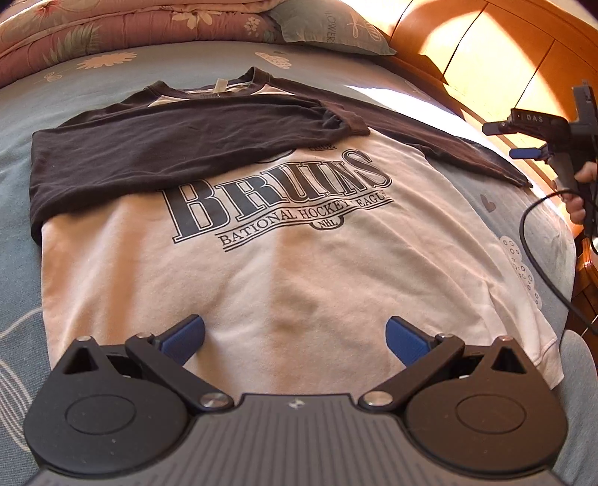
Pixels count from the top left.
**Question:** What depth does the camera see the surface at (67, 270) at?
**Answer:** Close to 13.1 cm.

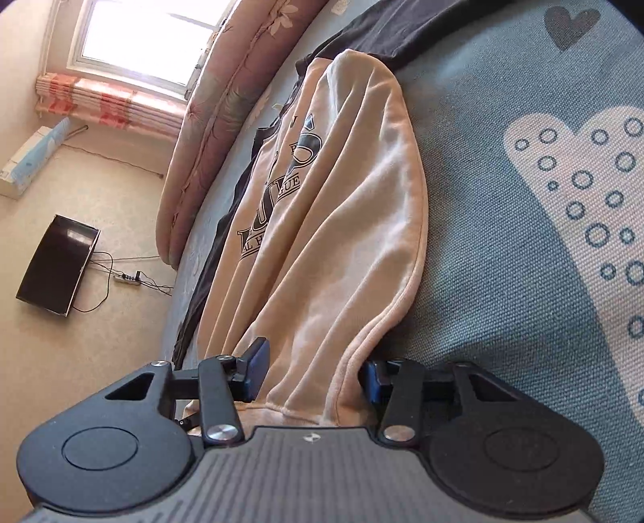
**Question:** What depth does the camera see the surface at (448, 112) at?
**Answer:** Close to 13.7 cm.

